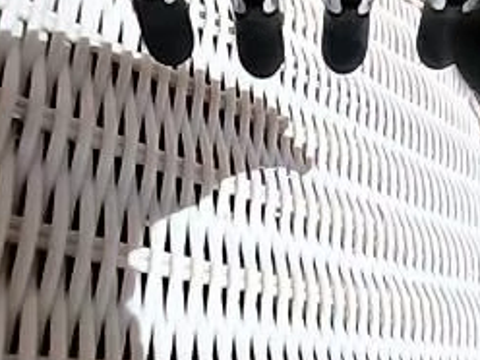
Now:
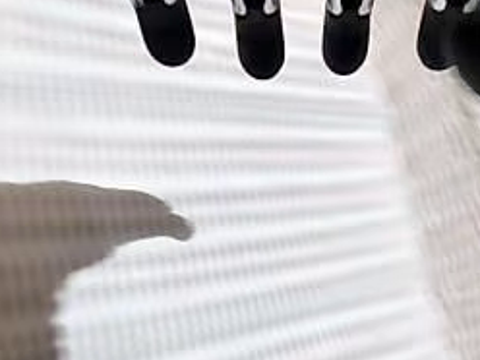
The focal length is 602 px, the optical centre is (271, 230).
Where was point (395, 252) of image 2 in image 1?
out of view
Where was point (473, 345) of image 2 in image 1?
out of view
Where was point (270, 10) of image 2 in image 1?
on the gripper
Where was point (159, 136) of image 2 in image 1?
out of view
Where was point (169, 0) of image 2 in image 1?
on the gripper
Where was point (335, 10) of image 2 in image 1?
on the gripper
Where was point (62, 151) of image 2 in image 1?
out of view
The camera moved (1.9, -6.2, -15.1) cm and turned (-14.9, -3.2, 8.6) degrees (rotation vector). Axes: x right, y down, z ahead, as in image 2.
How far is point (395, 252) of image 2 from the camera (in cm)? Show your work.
Same point in image 1: out of view, so can't triangulate
Depth ≈ 37.6 cm
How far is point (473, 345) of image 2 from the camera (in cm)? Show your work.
Same point in image 1: out of view, so can't triangulate
Depth ≈ 37.2 cm
